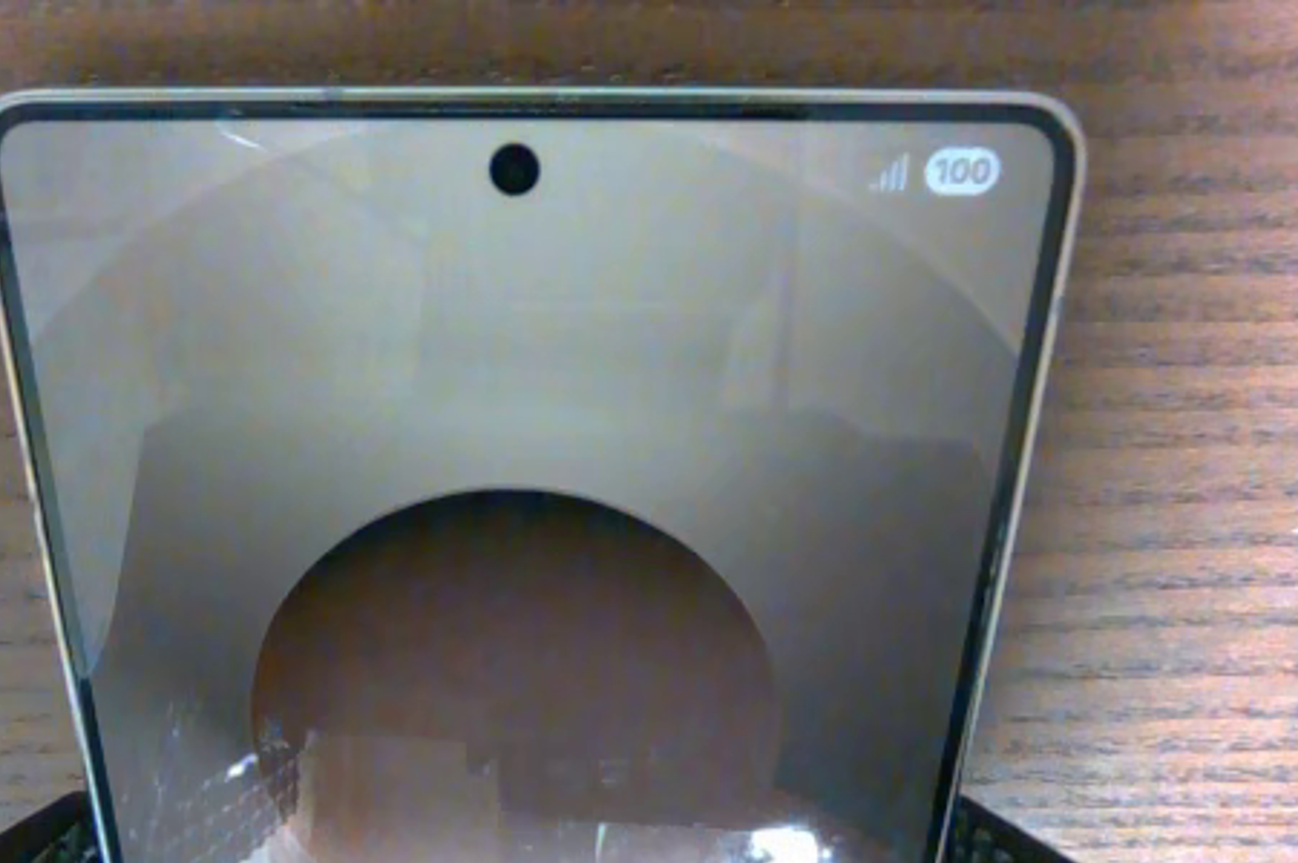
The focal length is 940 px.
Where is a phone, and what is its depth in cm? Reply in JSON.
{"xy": [528, 378], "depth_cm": 7.4}
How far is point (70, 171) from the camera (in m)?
0.070
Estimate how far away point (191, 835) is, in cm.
9.1
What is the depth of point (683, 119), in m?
0.068
